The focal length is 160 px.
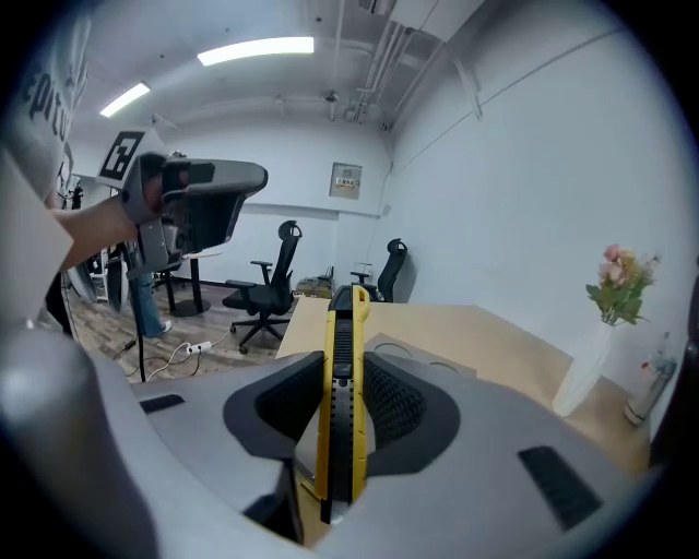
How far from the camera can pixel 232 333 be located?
1.513m

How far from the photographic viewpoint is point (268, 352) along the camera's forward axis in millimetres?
1365

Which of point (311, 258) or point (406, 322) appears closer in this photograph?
point (406, 322)

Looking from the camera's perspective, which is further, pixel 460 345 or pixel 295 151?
pixel 295 151

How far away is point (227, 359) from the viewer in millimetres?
1146

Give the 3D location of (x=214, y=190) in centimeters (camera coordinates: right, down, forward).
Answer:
(-12.8, -8.1, 12.6)

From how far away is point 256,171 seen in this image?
0.142m

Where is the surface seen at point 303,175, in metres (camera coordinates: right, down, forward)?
(-0.669, -1.545, 2.334)

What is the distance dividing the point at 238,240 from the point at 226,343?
1861mm

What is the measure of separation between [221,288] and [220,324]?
1.356 metres

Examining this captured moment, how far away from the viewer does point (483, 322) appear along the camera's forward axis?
23.46 inches

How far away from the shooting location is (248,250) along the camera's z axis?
2.596m

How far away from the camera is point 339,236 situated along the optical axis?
2.653 m

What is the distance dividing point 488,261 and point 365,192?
217.4cm

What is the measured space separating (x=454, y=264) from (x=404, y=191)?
4.385ft

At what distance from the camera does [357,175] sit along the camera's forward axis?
241.5cm

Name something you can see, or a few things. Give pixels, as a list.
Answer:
- knife (341, 371)

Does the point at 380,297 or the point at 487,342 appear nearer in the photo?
the point at 487,342
